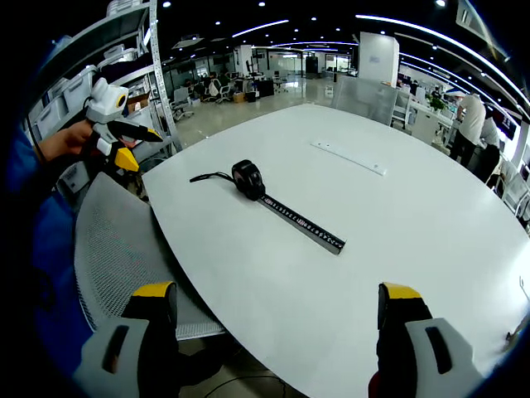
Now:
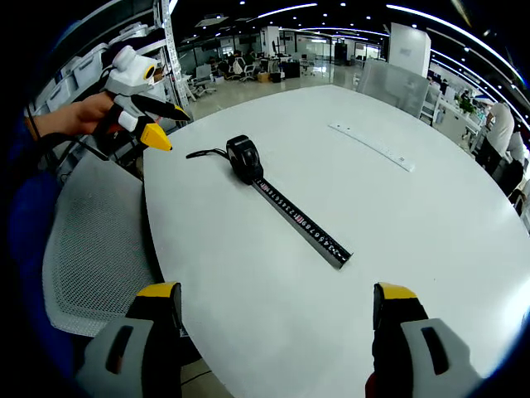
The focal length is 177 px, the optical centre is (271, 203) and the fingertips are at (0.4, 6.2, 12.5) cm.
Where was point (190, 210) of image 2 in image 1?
[205, 225]
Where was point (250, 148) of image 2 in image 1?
[256, 171]
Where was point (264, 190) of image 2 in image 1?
[268, 203]
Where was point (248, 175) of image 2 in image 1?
[253, 193]
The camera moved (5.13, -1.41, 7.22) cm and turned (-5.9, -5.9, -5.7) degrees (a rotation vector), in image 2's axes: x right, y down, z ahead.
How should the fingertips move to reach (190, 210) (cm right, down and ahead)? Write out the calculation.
Match in image 1: (205, 225)
Lens distortion: too large to triangulate
Depth ≈ 32.9 cm
Right of the camera ≈ -16.4 cm
Down from the camera ≈ 1.4 cm
From the fingertips = (right, down, depth) − fingertips = (-16.4, 1.4, 32.9) − (0.4, 6.2, 12.5) = (-16.8, -4.8, 20.4) cm
Would the fingertips close on that exact spot? no
